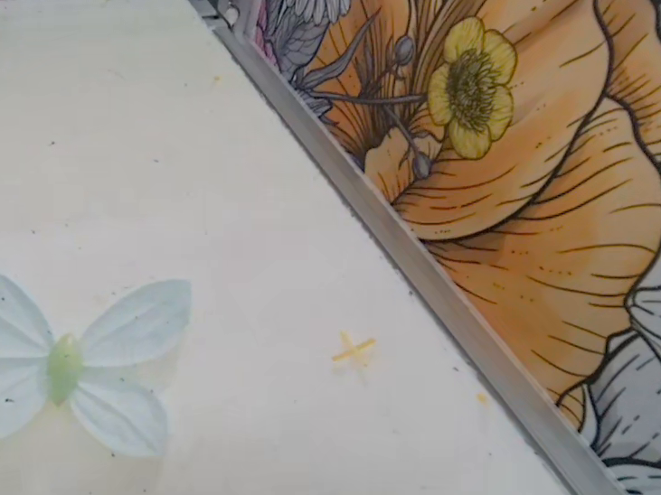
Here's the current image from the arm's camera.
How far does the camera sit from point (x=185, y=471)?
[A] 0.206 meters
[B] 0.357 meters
[A] 0.206 meters
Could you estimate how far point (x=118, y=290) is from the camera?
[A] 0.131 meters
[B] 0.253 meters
[B] 0.253 meters
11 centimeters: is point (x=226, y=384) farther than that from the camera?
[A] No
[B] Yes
[B] Yes
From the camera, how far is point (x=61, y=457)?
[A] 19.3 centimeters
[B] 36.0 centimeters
[A] 19.3 centimeters
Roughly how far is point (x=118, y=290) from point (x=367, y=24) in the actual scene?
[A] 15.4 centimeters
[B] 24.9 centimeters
[B] 24.9 centimeters
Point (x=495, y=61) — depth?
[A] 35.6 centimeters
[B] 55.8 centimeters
[A] 35.6 centimeters
